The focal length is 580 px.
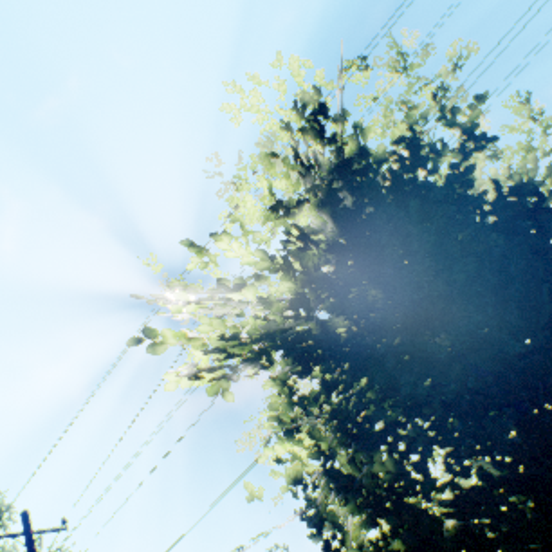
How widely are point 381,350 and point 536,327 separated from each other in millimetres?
891

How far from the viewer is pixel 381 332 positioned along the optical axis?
138 inches

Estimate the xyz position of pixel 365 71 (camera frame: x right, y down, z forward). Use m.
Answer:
(3.05, -6.84, 19.40)

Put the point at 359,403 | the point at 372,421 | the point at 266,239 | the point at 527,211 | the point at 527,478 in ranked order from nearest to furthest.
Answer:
the point at 527,478 < the point at 372,421 < the point at 359,403 < the point at 527,211 < the point at 266,239

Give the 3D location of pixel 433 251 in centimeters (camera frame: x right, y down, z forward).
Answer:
(103, -16, 369)

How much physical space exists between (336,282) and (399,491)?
1521mm

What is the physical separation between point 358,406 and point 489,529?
166 cm

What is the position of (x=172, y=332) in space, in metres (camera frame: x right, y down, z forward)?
(-0.66, 0.37, 3.77)

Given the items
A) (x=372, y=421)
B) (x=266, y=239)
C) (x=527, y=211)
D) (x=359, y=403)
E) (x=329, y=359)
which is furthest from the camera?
(x=266, y=239)

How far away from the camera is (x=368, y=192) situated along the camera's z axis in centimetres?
410

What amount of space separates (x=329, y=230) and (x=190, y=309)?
1.14 meters

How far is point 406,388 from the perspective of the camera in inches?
112

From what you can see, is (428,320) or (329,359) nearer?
(428,320)

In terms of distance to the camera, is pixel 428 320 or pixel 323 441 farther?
pixel 323 441

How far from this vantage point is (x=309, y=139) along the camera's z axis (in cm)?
431

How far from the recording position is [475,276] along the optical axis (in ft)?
12.2

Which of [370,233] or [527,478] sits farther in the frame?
[370,233]

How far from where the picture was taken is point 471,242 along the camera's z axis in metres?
3.52

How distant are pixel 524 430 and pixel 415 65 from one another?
20900 millimetres

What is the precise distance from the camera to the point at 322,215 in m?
4.02

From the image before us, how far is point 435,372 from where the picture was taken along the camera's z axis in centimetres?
299

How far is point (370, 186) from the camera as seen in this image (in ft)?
13.4

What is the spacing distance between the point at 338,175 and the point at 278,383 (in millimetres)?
1674
